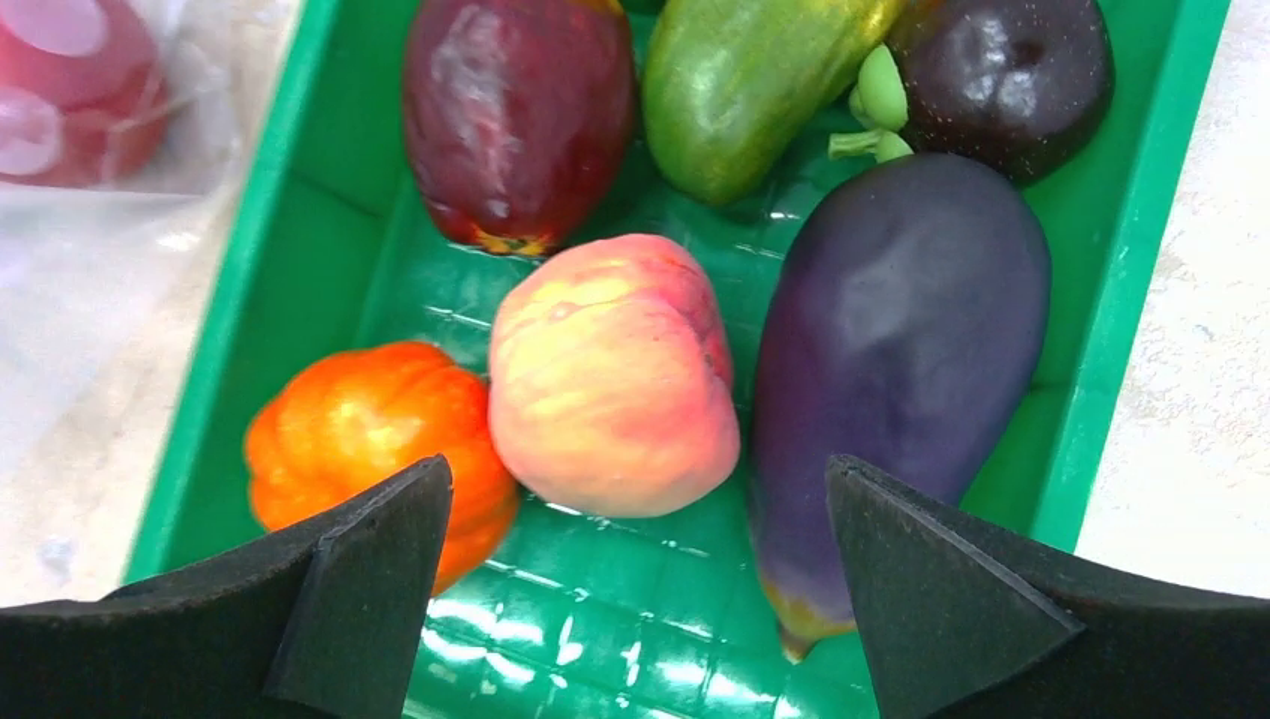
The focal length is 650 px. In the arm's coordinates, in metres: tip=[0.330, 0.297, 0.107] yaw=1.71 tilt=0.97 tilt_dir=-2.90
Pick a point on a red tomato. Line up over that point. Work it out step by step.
Red tomato: pixel (81, 75)
Where the gripper would land: (649, 481)
Offset right in the image ≈ -0.187 m
Offset up in the image ≈ 0.128 m
Image right, in the arm's axes = (cos(yaw), sin(yaw)) = (cos(1.71), sin(1.71)) = (-0.139, 0.990)
Image up, in the arm's axes = (-sin(yaw), cos(yaw)) = (-0.990, -0.139)
Move = offset right × image right + offset up × image up = -0.187 × (-0.139, 0.990) + 0.128 × (-0.990, -0.139) = (-0.101, -0.203) m
New position = tip + move = (0.330, 0.297) + (-0.101, -0.203) = (0.229, 0.094) m
Length of the move = √((-0.101)² + (-0.203)²) = 0.227 m
Lined up before the move (within 0.02 m)? 0.227 ≥ 0.02, so no
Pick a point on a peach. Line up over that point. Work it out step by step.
Peach: pixel (614, 430)
Where the gripper would land: (649, 481)
Offset right in the image ≈ -0.007 m
Offset up in the image ≈ 0.012 m
Image right, in the arm's axes = (cos(yaw), sin(yaw)) = (cos(1.71), sin(1.71)) = (-0.139, 0.990)
Image up, in the arm's axes = (-sin(yaw), cos(yaw)) = (-0.990, -0.139)
Move = offset right × image right + offset up × image up = -0.007 × (-0.139, 0.990) + 0.012 × (-0.990, -0.139) = (-0.011, -0.009) m
New position = tip + move = (0.330, 0.297) + (-0.011, -0.009) = (0.319, 0.288) m
Length of the move = √((-0.011)² + (-0.009)²) = 0.014 m
Lined up before the move (within 0.02 m)? 0.014 < 0.02, so yes
